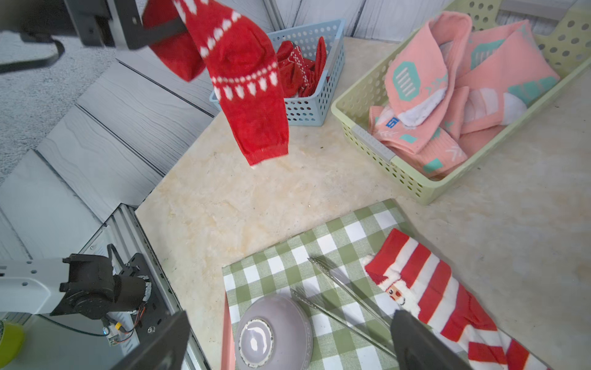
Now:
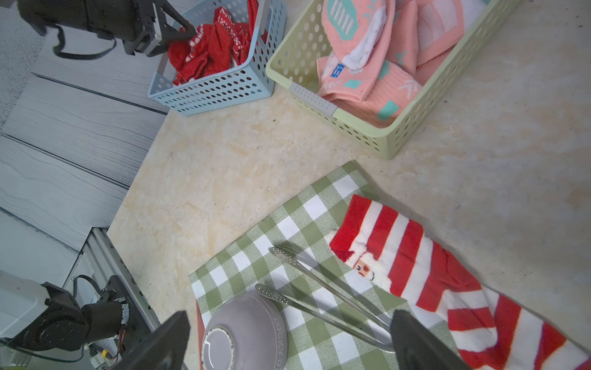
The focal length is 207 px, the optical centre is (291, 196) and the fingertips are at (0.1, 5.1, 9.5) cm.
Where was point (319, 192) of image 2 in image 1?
[360, 220]
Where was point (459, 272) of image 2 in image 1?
[479, 312]
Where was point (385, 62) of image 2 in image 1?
[438, 128]
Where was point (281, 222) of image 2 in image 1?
[321, 238]
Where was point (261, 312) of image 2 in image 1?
[294, 314]
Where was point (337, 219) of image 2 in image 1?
[374, 246]
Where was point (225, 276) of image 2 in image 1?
[258, 275]
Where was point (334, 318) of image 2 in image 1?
[361, 333]
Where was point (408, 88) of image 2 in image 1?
[454, 153]
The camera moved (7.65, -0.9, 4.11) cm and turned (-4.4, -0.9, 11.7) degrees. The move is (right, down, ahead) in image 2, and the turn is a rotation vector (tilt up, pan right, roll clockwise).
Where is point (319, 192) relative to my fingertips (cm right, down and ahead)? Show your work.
Match in image 1: (360, 220)
Lens distortion: small
Corrected for the turn = (360, 220) rotated by (4.4, 0.9, -11.7) degrees = (365, 189)
Disparity in x = 365 - 319 = 46 px
Pixels from centre = 365 - 291 = 74 px
Depth = (focal length * move right - pixels from centre * move ahead) / disparity = (207 * 7.65 - 74 * 4.11) / 46 = (1583.55 - 304.14) / 46 = 1279.41 / 46 = 27.8 cm
Right of the camera = (x - centre x) * depth / focal length = (319 - 291) * 27.8 / 207 = 3.8 cm
Down from the camera = (y - centre y) * depth / focal length = (192 - 196) * 27.8 / 207 = -0.5 cm
From the fingertips = (right, down, depth) - fingertips = (3.8, -0.5, 27.8) - (0.1, 5.1, 9.5) = (3.7, -5.6, 18.3) cm
Between the fingers? no
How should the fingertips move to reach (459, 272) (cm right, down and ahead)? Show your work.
Match in image 1: (479, 312)
Lens distortion: small
Corrected for the turn = (479, 312) rotated by (4.4, 0.9, -11.7) degrees = (497, 254)
Disparity in x = 497 - 459 = 38 px
Pixels from centre = 497 - 291 = 206 px
Depth = (focal length * move right - pixels from centre * move ahead) / disparity = (207 * 7.65 - 206 * 4.11) / 38 = (1583.55 - 846.66) / 38 = 736.89 / 38 = 19.4 cm
Right of the camera ≈ 15.8 cm
Down from the camera ≈ 6.5 cm
From the fingertips = (right, down, depth) - fingertips = (15.8, 6.5, 19.4) - (0.1, 5.1, 9.5) = (15.7, 1.4, 9.9) cm
Between the fingers? no
